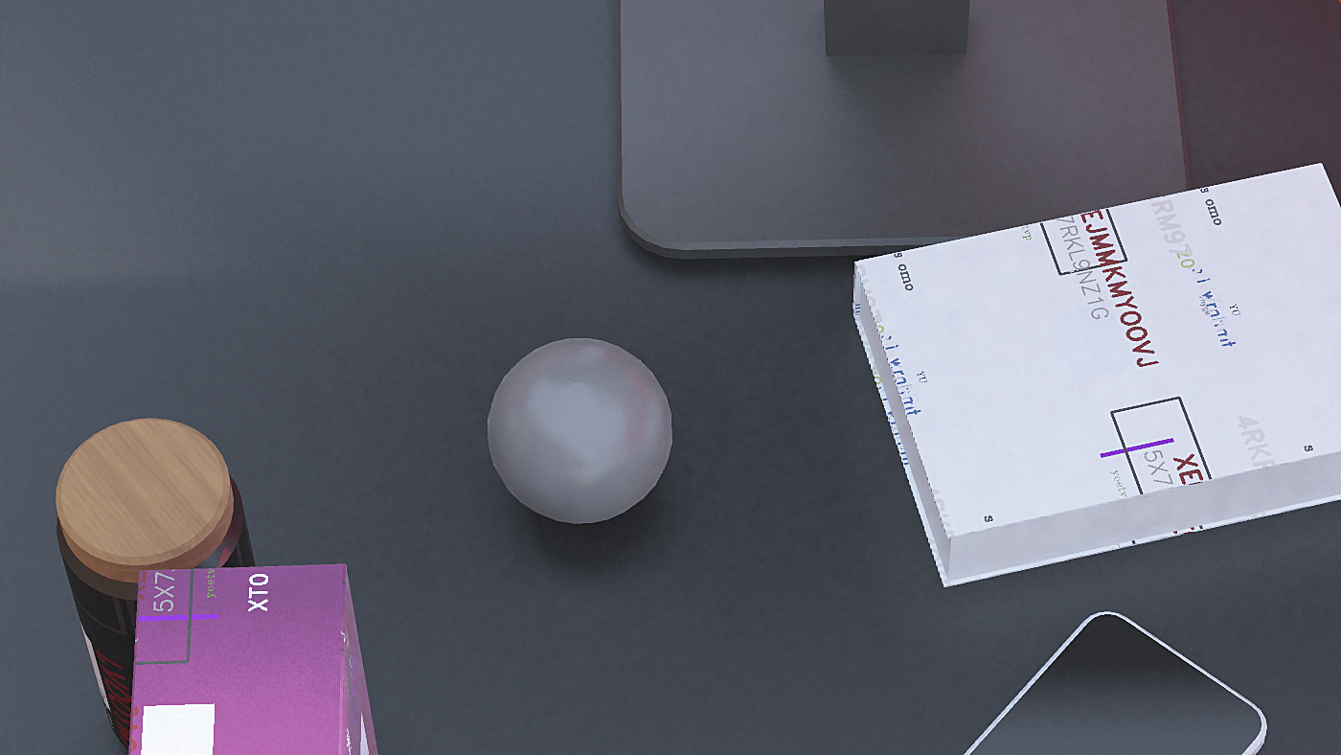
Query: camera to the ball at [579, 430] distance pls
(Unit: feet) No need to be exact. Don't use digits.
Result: Four feet
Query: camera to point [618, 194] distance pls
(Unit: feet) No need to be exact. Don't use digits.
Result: Five feet
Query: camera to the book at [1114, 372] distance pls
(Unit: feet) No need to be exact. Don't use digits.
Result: Five feet
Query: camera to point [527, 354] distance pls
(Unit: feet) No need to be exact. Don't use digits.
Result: Five feet
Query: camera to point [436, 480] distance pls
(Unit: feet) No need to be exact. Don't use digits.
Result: Five feet
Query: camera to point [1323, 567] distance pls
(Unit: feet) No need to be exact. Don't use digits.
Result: Five feet
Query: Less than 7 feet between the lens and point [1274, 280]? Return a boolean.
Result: True
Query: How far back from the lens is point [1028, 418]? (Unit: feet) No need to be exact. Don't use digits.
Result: Five feet
